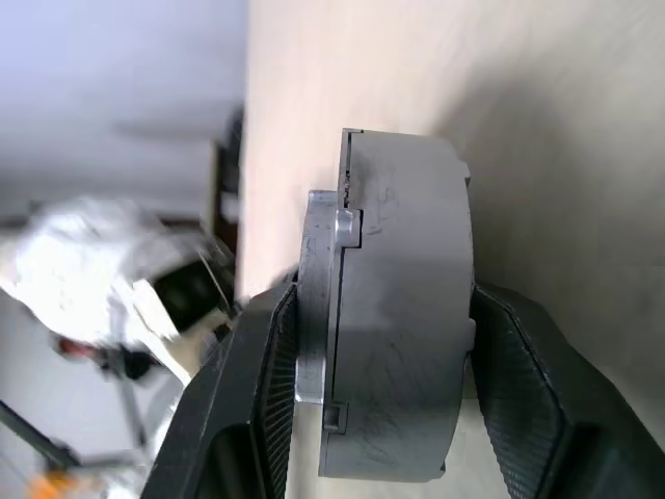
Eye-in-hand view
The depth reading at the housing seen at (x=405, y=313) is 8 centimetres.
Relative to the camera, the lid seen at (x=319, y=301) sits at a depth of 9 centimetres.
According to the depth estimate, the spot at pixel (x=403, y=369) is 8 centimetres from the camera.
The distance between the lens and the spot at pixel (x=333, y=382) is 8 centimetres.
